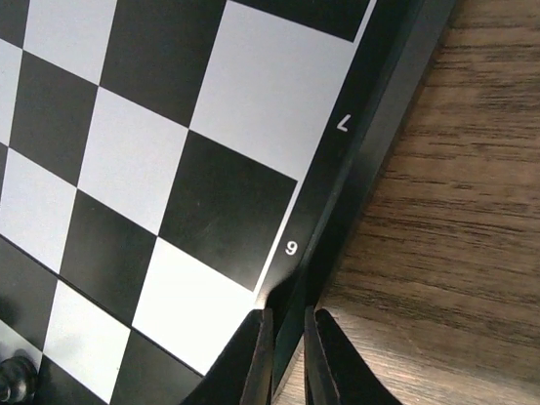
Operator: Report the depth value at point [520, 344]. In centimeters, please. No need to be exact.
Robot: 9 cm.
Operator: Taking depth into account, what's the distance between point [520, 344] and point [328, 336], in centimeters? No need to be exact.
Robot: 5 cm.
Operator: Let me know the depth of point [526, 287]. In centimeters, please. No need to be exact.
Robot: 9 cm.
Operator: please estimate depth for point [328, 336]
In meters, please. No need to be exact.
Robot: 0.08 m.
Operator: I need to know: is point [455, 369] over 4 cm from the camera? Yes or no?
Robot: Yes.
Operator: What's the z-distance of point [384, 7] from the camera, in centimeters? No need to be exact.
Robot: 8 cm.
